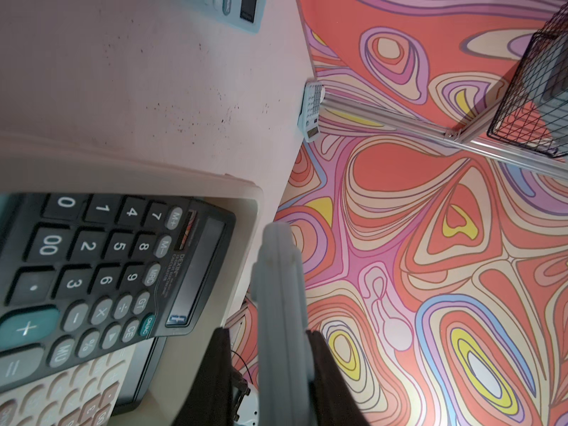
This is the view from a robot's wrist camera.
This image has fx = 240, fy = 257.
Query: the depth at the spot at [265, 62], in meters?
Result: I'd estimate 0.412 meters.
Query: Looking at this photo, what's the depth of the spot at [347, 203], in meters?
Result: Close to 0.793 meters.
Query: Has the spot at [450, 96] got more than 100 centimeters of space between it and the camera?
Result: No
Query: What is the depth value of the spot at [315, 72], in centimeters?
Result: About 67.9 centimeters from the camera.
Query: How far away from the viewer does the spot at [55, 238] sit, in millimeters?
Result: Looks like 120 millimeters.
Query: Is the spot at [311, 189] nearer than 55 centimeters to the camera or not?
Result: No
